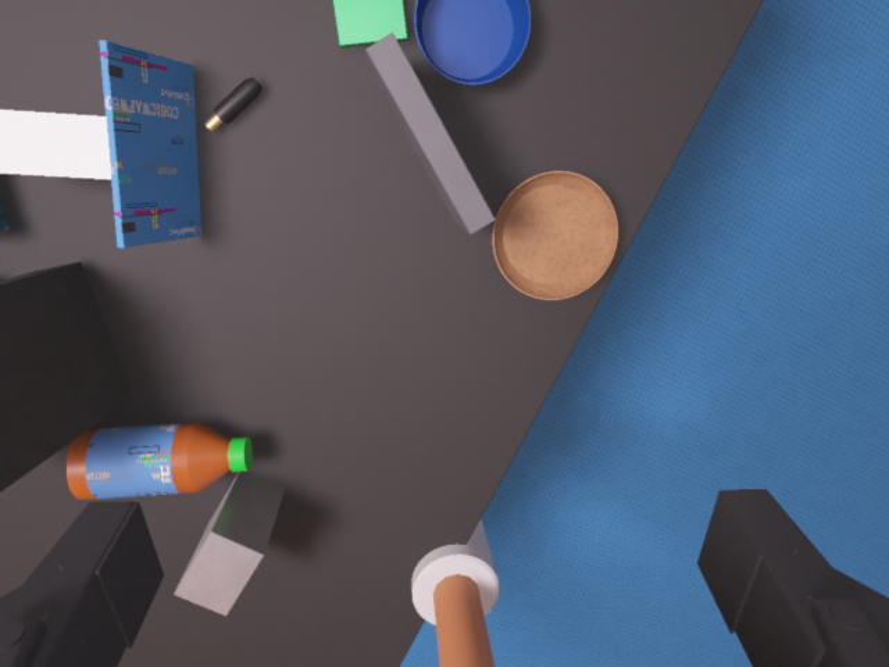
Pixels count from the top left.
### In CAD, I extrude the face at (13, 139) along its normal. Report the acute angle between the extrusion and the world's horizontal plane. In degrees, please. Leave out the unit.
90

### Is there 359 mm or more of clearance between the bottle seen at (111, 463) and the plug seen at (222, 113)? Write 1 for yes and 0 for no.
0

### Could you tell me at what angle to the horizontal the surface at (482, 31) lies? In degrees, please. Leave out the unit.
0

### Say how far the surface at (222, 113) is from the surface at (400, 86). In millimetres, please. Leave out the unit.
164

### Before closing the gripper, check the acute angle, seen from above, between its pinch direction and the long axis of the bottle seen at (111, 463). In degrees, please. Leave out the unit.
1

